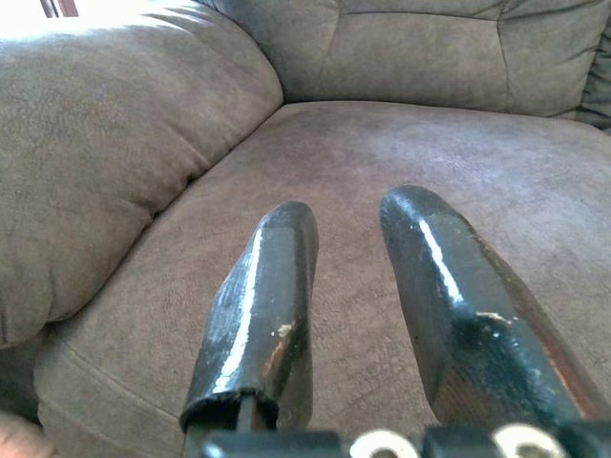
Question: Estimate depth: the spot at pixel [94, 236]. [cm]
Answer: 26.9cm

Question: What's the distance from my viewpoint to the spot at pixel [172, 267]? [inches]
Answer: 11.3in

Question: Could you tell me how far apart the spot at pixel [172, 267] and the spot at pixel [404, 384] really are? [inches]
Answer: 7.2in

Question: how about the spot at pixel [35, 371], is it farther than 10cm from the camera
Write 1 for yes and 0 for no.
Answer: 1

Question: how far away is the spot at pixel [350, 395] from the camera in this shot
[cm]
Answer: 22.5cm

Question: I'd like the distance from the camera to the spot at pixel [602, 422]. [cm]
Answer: 5.4cm

